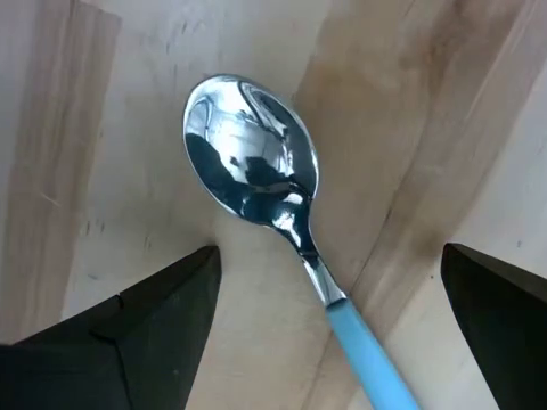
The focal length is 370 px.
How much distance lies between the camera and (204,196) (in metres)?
0.11

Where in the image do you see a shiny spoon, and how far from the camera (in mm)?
(271, 195), 97 mm

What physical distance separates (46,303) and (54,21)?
3.21 inches

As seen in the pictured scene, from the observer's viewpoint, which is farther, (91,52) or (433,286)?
(433,286)

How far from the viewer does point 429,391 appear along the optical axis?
133 mm

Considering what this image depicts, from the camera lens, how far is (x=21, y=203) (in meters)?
0.11

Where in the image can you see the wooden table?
(535,148)

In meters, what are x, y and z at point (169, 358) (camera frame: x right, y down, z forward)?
(-0.021, 0.031, 0.077)

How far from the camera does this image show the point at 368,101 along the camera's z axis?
3.74 inches

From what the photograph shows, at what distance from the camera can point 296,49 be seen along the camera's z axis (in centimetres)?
9.1

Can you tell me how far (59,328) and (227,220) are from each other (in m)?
0.05

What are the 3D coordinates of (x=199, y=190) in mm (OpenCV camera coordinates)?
(-20, -4, 106)

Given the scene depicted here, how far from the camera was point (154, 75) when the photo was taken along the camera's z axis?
3.71 inches

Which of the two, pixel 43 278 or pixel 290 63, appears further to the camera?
pixel 43 278

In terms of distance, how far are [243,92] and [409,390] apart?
0.390ft

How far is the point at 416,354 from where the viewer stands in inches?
4.97

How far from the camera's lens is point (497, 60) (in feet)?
0.30
